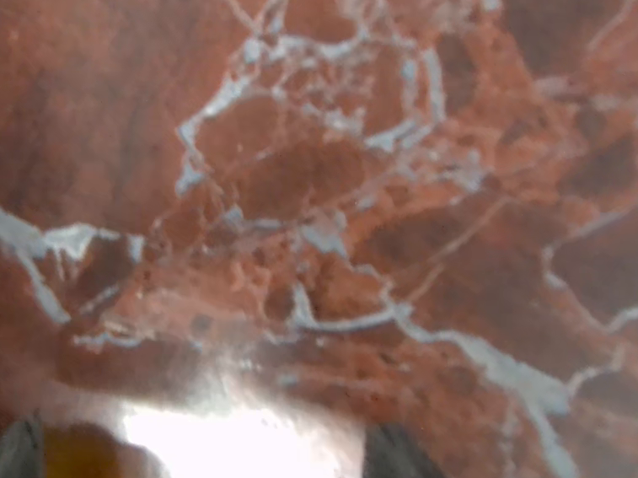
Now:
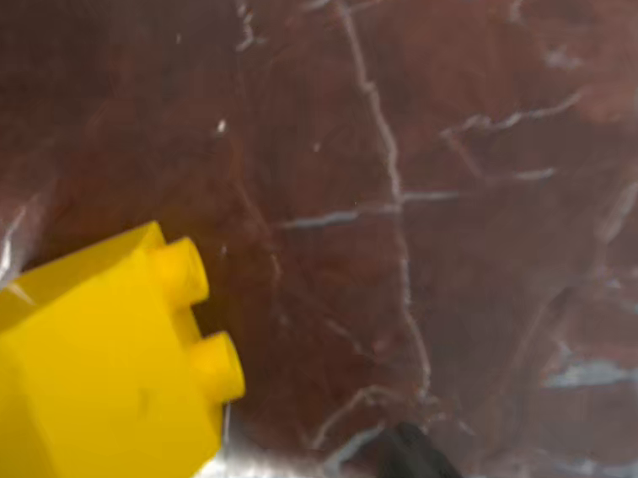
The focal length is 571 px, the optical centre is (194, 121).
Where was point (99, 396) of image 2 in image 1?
out of view
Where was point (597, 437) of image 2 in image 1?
out of view
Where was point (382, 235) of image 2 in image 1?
out of view
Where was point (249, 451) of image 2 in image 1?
out of view
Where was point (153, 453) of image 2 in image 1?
out of view
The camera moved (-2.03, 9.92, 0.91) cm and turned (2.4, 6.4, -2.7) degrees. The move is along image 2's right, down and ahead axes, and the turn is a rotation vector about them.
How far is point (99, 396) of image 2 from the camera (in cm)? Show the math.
Match in image 1: out of view, so can't triangulate
Depth ≈ 7.6 cm
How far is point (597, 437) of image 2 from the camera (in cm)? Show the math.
Match in image 1: out of view, so can't triangulate
Depth ≈ 9.5 cm
